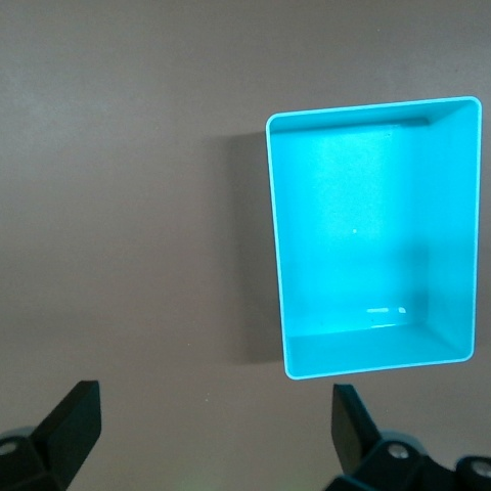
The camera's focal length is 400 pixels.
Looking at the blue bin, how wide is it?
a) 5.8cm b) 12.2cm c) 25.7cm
c
